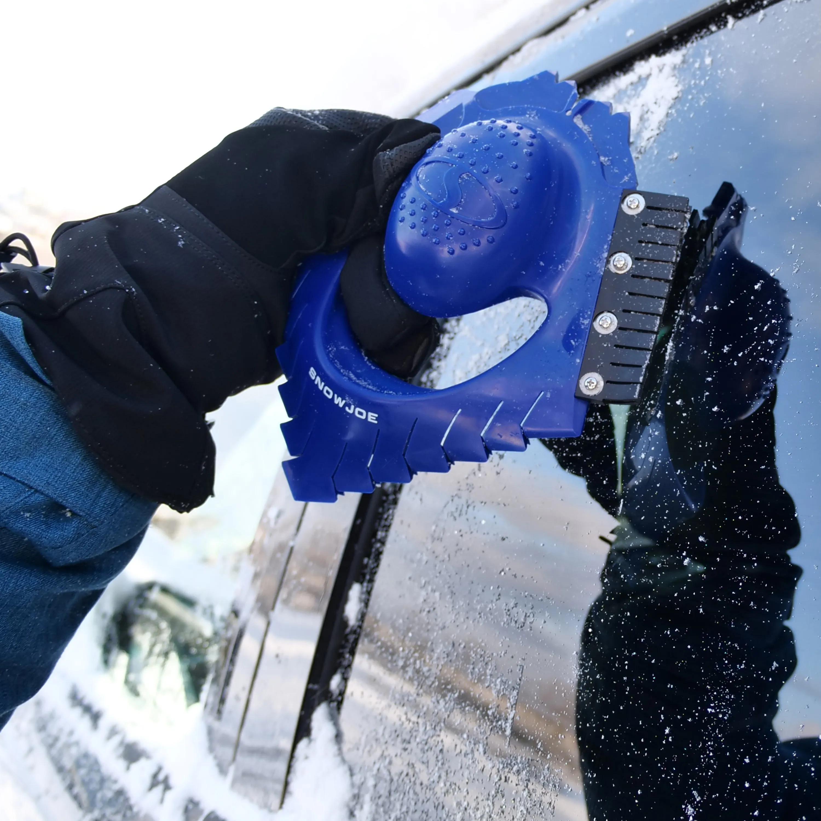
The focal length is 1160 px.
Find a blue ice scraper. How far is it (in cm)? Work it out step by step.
Position in the image: (477, 256)
Opposite edges: (300, 499), (628, 118)
Size in pixels = √((628 - 300)² + (499 - 118)²) = 503 px
Actual size ≈ 20.0 cm
Distance from the camera = focal length · actual size / size in pixels = 1160 · 20.0 / 503 = 46.1 cm
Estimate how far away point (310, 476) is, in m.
0.52
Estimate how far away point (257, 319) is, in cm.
51.2
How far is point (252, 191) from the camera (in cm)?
50.2
